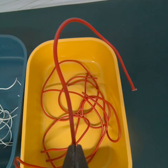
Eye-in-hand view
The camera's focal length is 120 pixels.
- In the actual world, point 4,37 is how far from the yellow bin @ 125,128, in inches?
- 10.7 in
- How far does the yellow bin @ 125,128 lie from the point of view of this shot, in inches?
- 7.4 in
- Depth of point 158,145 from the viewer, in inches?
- 9.7 in
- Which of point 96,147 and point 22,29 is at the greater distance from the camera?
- Point 22,29
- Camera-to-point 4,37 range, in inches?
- 8.9 in
